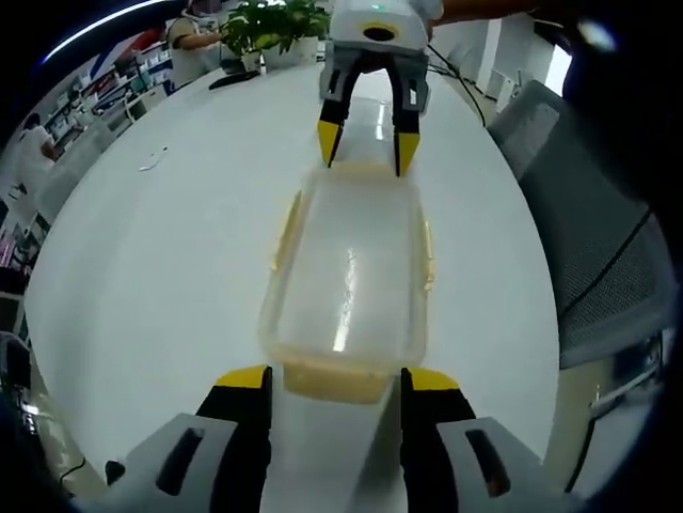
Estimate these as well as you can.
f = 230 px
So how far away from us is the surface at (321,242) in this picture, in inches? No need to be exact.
7 inches from the camera.
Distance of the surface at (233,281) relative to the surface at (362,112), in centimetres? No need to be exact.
Somewhere around 31 centimetres.
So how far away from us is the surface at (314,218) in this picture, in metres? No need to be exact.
That's 0.19 metres.
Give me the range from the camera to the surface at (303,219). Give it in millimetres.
Maybe 187 millimetres.
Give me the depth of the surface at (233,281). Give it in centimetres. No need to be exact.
Approximately 16 centimetres.
